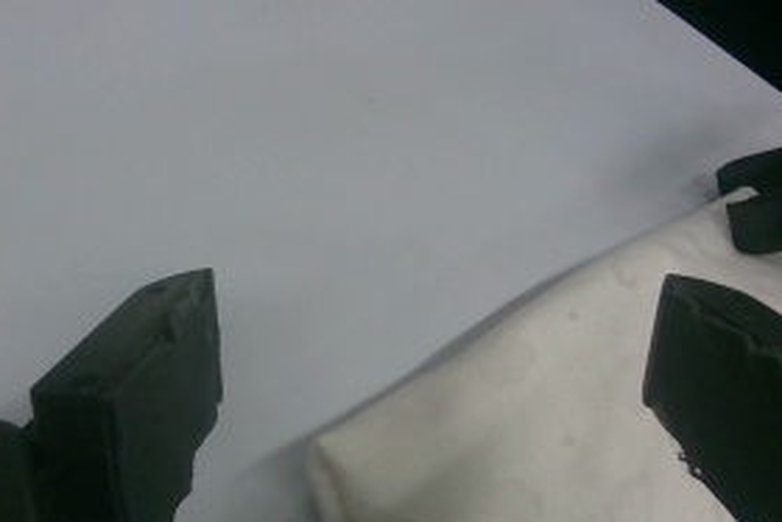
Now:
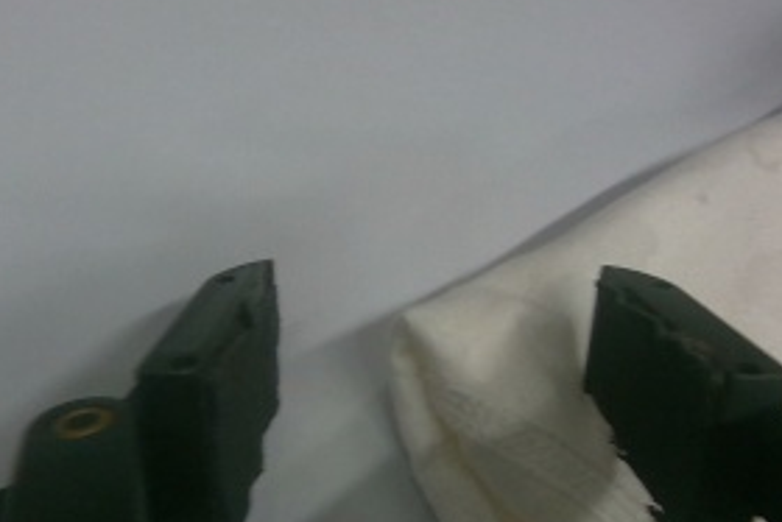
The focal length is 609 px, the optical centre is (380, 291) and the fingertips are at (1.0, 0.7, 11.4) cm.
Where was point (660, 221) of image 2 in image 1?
[537, 338]
